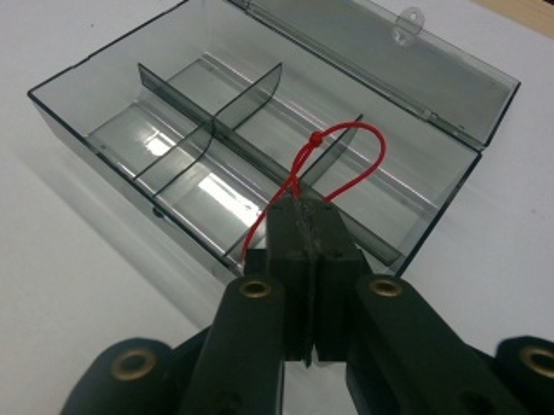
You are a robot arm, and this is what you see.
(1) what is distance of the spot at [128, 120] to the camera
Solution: 22.7 cm.
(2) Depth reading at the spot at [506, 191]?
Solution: 22.9 cm.
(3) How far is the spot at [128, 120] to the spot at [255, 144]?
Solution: 7.9 cm.
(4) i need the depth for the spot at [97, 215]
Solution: 19.6 cm.
